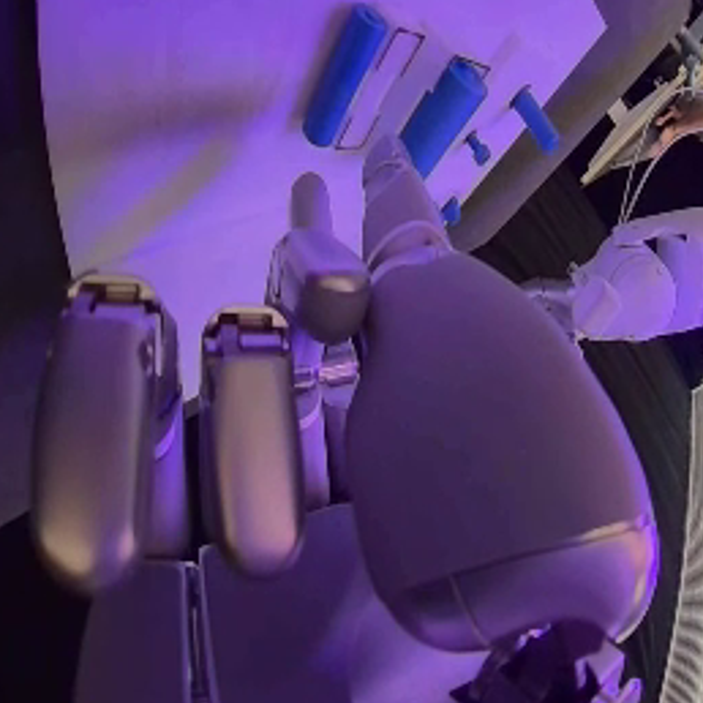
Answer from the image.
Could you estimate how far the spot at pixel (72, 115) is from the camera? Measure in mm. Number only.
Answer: 80
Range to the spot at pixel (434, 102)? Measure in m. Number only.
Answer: 0.150
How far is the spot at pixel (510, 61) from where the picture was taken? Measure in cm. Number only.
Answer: 19.4
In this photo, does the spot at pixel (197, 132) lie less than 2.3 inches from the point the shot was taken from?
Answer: no
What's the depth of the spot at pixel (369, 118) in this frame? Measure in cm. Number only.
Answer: 15.4
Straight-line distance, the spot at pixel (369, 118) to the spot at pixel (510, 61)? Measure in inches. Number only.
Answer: 4.9
